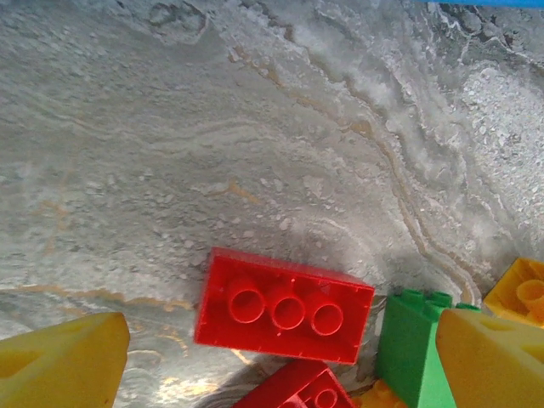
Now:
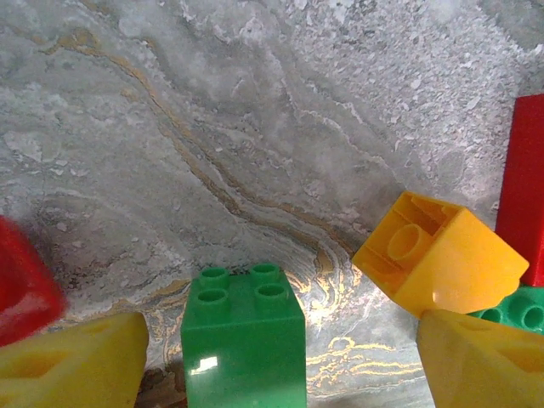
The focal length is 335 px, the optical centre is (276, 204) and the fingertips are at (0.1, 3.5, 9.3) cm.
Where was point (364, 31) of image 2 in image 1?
[512, 153]
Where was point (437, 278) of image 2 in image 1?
out of view
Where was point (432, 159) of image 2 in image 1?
[537, 238]
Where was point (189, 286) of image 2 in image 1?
[384, 300]
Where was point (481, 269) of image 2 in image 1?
out of view
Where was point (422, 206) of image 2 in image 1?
[535, 268]
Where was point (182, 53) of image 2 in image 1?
[415, 147]
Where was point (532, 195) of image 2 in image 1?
out of view
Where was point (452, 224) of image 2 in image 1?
out of view
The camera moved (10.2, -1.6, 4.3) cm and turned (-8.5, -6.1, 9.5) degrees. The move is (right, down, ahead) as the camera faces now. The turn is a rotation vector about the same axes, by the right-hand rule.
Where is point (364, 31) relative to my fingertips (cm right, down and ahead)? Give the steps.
Match in image 1: (512, 153)
Lens distortion: small
With the camera's turn undone = (512, 153) rotated by (8.5, 6.1, -9.5) degrees = (565, 46)
Parallax in x = 565 - 364 = 201 px
Pixels from centre = 565 - 276 = 289 px
Depth = (focal length * move right - pixels from centre * move ahead) / parallax = (335 * 10.2 - 289 * 4.3) / 201 = (3417 - 1242.7) / 201 = 2174.3 / 201 = 10.8 cm
Right of the camera = (x - centre x) * depth / focal length = (364 - 276) * 10.8 / 335 = 2.8 cm
Down from the camera = (y - centre y) * depth / focal length = (31 - 204) * 10.8 / 335 = -5.6 cm
From the fingertips = (right, down, depth) - fingertips = (2.8, -5.6, 10.8) - (0.1, 3.5, 9.3) = (2.7, -9.1, 1.5) cm
Is that point where the fingertips would close? no
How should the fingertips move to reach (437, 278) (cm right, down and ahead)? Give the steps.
Match in image 1: out of view, so can't triangulate
Depth ~ 9.0 cm
Right of the camera = (x - centre x) * depth / focal length = (437 - 276) * 9.0 / 335 = 4.3 cm
Down from the camera = (y - centre y) * depth / focal length = (278 - 204) * 9.0 / 335 = 2.0 cm
From the fingertips = (right, down, depth) - fingertips = (4.3, 2.0, 9.0) - (0.1, 3.5, 9.3) = (4.2, -1.5, -0.3) cm
Is that point where the fingertips would close? maybe
